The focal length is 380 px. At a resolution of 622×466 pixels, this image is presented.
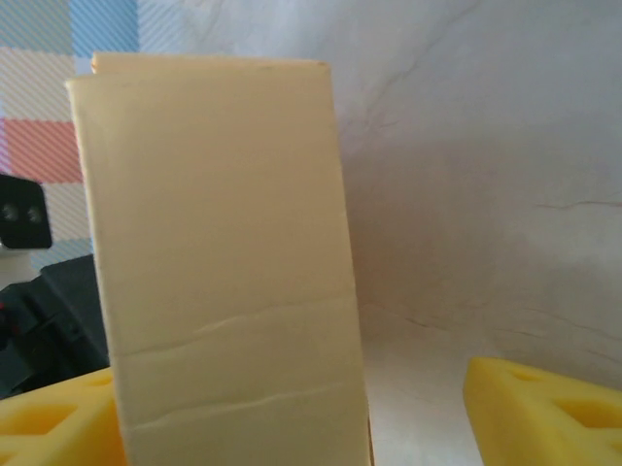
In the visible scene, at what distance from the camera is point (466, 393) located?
9.3cm

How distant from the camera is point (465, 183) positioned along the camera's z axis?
106mm

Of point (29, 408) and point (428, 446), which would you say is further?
point (428, 446)

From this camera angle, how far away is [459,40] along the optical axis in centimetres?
10.3

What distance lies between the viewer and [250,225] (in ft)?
0.21

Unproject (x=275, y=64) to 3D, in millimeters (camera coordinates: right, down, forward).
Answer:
(-5, -28, 62)

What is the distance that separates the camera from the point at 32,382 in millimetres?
166

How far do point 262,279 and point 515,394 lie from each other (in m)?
0.05

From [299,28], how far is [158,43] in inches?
11.64

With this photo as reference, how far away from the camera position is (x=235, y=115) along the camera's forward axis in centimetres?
6.1

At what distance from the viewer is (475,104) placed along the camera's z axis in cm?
10.1

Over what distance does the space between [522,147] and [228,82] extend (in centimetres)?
7.1

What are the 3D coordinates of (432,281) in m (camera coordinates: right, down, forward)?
(0.039, 0.015, 0.118)

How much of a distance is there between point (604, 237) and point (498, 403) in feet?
0.14

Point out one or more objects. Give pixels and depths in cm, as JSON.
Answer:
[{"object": "long cream panel", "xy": [214, 243], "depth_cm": 6.2}]

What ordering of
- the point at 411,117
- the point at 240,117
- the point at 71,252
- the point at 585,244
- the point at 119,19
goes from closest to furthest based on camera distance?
1. the point at 240,117
2. the point at 585,244
3. the point at 411,117
4. the point at 119,19
5. the point at 71,252

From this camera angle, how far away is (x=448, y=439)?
0.389ft

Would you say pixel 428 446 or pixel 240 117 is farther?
pixel 428 446
